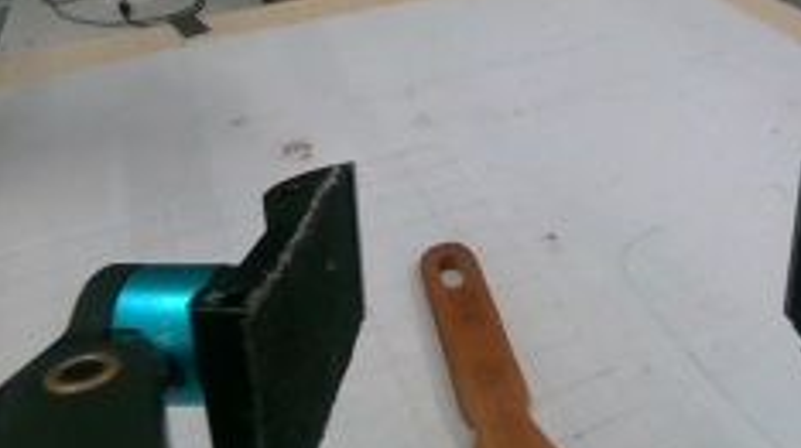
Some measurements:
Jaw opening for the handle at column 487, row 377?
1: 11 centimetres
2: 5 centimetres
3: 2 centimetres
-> 3
